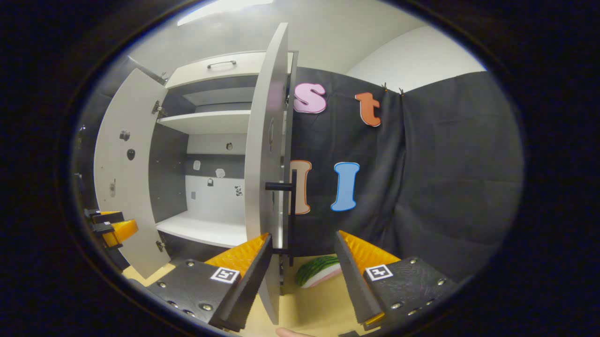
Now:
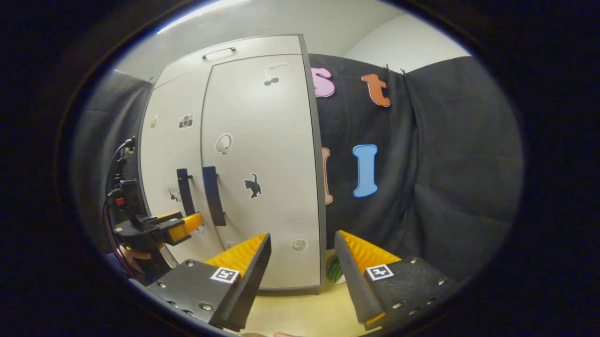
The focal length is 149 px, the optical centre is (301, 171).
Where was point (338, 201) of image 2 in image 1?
[315, 213]
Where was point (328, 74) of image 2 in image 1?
[322, 90]
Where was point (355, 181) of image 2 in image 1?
[334, 196]
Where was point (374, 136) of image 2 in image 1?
[358, 155]
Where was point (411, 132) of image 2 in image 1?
[398, 153]
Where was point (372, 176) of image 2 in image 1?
[352, 192]
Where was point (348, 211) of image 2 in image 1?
[322, 224]
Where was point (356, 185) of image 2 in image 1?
[334, 199]
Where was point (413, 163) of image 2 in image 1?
[396, 183]
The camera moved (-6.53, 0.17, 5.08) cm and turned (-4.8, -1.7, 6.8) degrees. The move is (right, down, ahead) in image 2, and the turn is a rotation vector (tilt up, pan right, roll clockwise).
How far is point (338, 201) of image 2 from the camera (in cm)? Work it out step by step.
In image 1: (315, 213)
Lens distortion: too large to triangulate
Estimated depth ≈ 70.8 cm
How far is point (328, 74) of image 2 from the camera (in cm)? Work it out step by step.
In image 1: (322, 90)
Lens distortion: too large to triangulate
Estimated depth ≈ 61.7 cm
